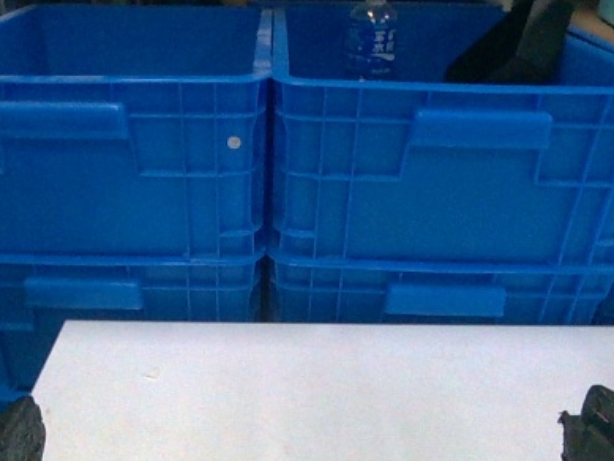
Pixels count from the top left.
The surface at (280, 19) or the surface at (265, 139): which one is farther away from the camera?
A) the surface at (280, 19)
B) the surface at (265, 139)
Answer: A
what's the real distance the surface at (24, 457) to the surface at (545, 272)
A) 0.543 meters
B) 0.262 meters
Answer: A
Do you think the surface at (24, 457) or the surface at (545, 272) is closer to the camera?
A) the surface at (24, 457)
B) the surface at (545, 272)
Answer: A
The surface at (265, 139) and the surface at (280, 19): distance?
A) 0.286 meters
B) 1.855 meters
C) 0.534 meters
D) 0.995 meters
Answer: A
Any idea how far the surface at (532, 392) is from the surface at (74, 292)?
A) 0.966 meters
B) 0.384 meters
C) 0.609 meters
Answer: B
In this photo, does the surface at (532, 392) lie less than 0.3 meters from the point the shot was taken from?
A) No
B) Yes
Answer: A
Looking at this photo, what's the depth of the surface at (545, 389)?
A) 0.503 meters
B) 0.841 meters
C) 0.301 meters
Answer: A
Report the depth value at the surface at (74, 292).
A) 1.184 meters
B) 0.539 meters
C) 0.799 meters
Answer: B
